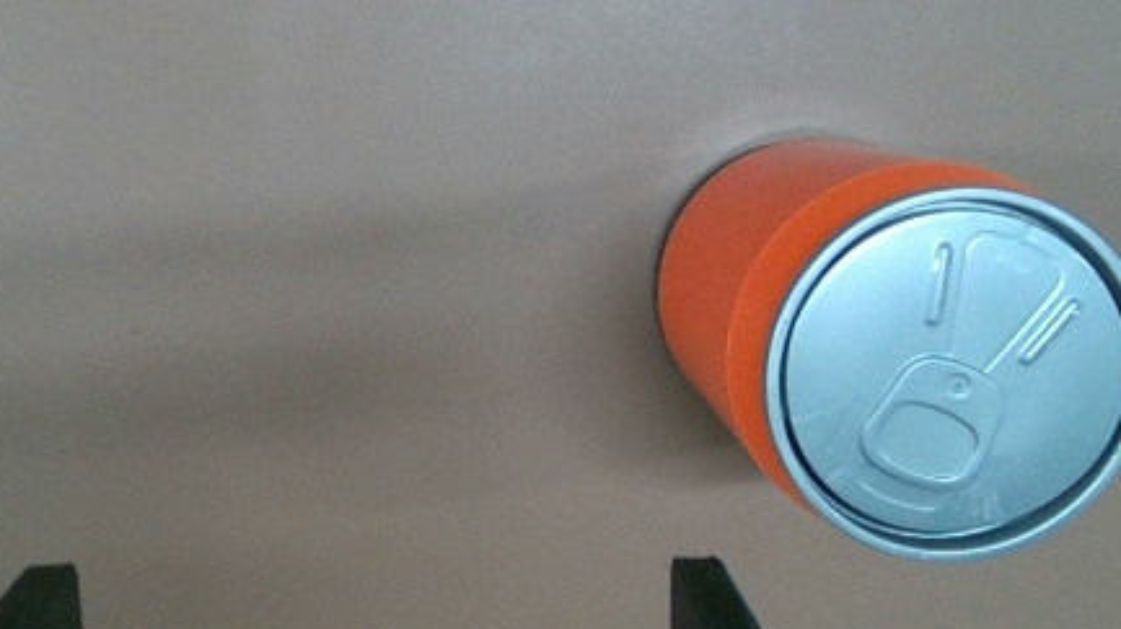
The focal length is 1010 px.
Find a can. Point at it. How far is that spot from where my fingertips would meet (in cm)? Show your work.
Where the fingertips would meet: at (377, 575), depth ≈ 16.4 cm
Can: at (907, 330), depth ≈ 42.8 cm
Forward = object depth − fingertip depth = 42.8 − 16.4 = 26.4 cm
Right of the fingertips ≈ 21.0 cm
Down from the fingertips ≈ -0.9 cm
Total distance = √(forward² + right² + down²) = √(26.4² + 21.0² + (-0.9)²) = 33.7 cm
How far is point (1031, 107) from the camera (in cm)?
61.1
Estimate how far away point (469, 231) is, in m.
0.631
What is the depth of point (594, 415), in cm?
64.5
